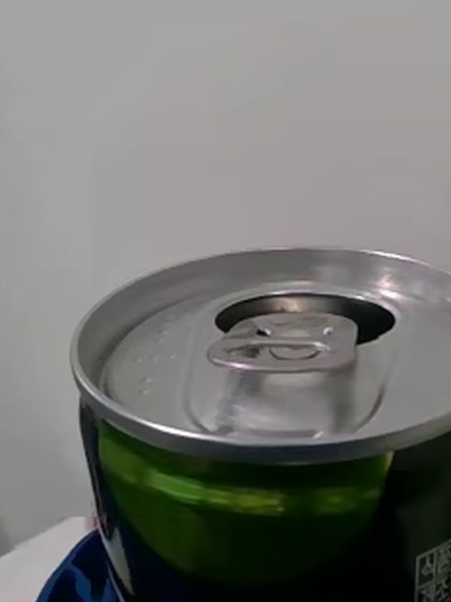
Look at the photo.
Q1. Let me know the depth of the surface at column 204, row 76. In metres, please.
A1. ~0.50m

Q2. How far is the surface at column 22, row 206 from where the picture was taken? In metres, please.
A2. ~0.82m

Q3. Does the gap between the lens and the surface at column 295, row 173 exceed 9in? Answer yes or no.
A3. Yes

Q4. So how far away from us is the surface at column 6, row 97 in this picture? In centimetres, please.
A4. ~75cm

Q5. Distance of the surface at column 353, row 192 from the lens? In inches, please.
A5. ~17in

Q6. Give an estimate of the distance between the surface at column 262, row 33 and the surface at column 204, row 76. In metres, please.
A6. ~0.07m

